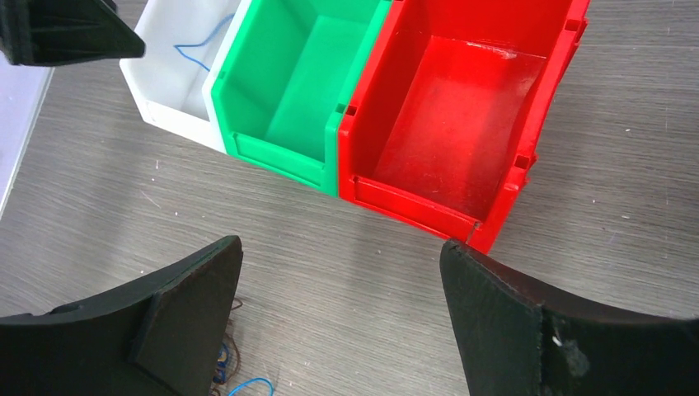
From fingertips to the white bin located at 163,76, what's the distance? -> 32.4 cm
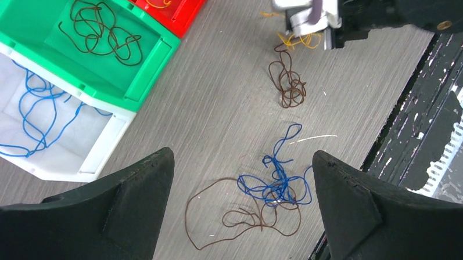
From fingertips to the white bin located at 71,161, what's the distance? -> 32.8 cm
